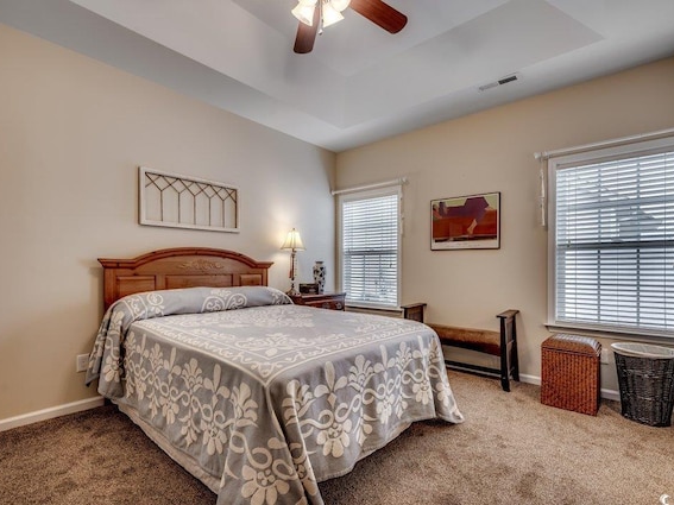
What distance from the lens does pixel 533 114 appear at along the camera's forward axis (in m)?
3.33

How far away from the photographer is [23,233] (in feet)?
7.71

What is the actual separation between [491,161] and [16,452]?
165 inches

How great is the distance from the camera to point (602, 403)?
2.85 meters

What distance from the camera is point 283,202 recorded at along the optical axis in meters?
4.16

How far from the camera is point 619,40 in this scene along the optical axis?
2.52m

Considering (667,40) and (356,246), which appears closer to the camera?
(667,40)

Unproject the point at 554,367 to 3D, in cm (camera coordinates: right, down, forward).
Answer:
(162, 86, 276)

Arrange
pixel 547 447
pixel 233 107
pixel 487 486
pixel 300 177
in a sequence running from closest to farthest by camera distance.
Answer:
1. pixel 487 486
2. pixel 547 447
3. pixel 233 107
4. pixel 300 177

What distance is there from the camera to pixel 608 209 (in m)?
2.98

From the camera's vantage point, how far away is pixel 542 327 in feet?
10.7

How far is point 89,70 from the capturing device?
267 centimetres

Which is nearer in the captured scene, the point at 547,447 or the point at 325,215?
the point at 547,447

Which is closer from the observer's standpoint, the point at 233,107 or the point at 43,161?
the point at 43,161

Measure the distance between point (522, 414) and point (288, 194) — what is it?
307cm

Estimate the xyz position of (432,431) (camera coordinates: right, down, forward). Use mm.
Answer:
(594, 1128, 2302)

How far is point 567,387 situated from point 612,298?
2.75ft

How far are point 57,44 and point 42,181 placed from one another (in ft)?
3.24

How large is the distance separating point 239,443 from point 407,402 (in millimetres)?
1082

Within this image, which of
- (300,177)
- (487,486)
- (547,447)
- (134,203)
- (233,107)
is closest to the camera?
(487,486)

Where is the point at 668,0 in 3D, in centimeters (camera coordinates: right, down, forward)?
(196, -149, 221)

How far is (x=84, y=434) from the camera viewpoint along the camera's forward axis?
2223 millimetres

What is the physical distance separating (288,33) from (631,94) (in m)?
2.76
